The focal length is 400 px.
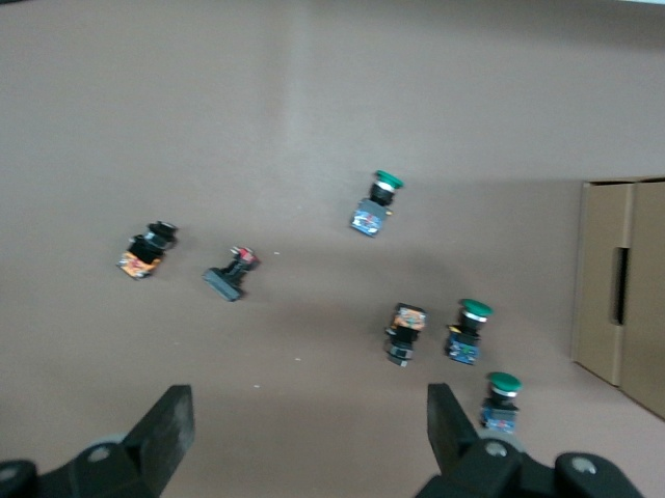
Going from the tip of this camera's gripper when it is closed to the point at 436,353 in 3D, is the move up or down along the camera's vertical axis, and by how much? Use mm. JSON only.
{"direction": "down", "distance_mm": 78}

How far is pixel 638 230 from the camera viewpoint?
1.389 feet

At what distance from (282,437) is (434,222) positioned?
0.358 meters

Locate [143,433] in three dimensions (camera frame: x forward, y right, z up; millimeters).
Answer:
(116, -56, -53)

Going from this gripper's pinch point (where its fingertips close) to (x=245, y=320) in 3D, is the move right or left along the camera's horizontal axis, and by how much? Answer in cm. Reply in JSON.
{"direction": "left", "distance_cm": 10.8}

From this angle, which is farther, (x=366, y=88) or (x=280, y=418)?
(x=280, y=418)

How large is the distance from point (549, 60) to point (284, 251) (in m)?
0.410

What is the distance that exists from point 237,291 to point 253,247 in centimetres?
6.0

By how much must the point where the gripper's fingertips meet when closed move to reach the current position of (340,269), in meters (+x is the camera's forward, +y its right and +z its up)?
(0.361, 0.017, 0.035)

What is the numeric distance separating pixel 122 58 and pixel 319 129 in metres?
0.258

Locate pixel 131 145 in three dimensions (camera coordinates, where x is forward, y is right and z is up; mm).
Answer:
(505, -258, 133)

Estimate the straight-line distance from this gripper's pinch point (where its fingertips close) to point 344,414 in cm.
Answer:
41.9

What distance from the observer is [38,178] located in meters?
0.509

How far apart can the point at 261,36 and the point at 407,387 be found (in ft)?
1.609

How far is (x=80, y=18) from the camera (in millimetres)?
486

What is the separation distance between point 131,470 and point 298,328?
17.30 inches

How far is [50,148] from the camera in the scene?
50.4 centimetres

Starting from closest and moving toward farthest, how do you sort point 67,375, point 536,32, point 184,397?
point 184,397, point 536,32, point 67,375

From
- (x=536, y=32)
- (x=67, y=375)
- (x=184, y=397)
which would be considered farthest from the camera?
(x=67, y=375)

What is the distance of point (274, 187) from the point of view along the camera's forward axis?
0.512 meters

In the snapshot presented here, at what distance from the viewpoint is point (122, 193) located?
51.2 centimetres

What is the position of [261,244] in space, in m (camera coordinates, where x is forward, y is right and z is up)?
(0.521, -0.096, 0.008)

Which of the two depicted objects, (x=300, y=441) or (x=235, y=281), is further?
(x=300, y=441)

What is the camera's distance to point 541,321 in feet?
1.755

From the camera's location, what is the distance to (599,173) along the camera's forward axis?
0.513 m

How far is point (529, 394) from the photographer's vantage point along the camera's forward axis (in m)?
0.547

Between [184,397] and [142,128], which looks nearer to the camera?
[184,397]
